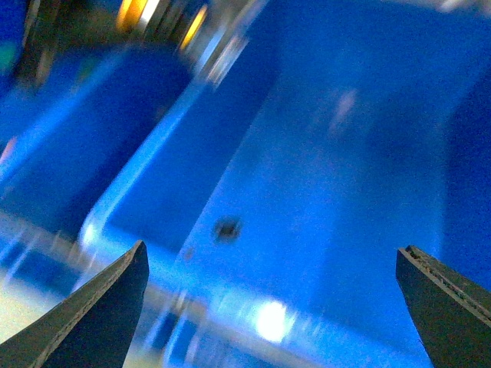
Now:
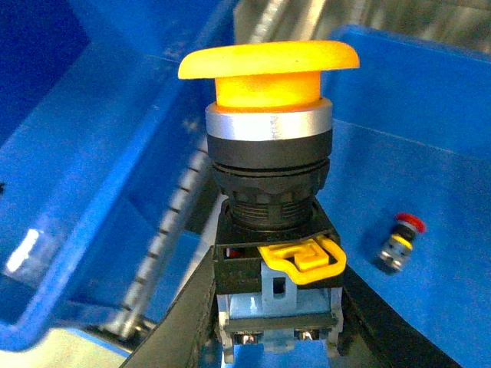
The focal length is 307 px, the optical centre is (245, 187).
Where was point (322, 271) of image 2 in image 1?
moved
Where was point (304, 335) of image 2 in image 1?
moved
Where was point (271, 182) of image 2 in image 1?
moved
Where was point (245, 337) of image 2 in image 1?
moved
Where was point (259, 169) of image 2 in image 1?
moved
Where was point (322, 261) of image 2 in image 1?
moved
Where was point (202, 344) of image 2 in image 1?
on the gripper
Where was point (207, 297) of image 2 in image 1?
on the gripper
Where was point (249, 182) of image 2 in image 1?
moved
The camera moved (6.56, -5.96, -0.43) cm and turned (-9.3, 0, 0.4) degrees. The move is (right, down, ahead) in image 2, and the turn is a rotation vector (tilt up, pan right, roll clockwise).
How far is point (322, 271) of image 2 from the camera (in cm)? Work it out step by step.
Same point in image 1: it moved, so can't triangulate
Depth by eye ≈ 6.5 cm
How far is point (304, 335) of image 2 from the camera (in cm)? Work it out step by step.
Same point in image 1: it moved, so can't triangulate
Depth by eye ≈ 7.4 cm
